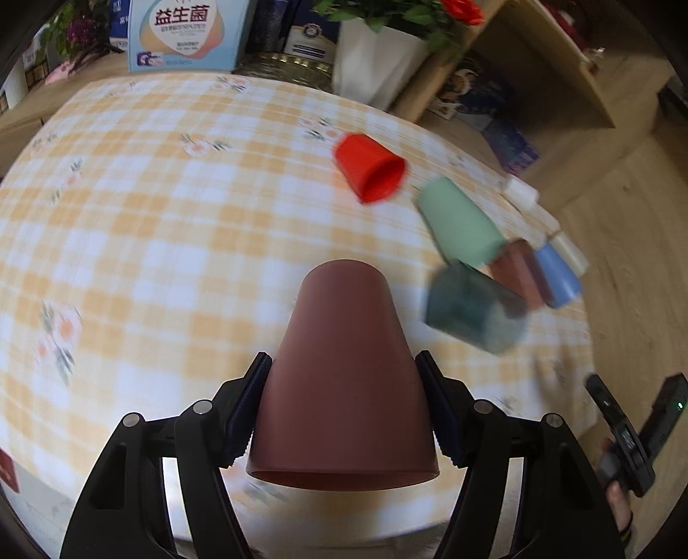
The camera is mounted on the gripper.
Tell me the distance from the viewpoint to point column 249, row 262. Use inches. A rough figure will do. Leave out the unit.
8
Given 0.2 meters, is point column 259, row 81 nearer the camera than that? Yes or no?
no
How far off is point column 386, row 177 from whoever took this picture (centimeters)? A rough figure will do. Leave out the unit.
28
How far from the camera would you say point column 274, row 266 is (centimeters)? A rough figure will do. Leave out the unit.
22
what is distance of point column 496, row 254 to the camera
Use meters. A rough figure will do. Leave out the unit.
0.28
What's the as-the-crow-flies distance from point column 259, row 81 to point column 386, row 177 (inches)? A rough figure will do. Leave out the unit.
12
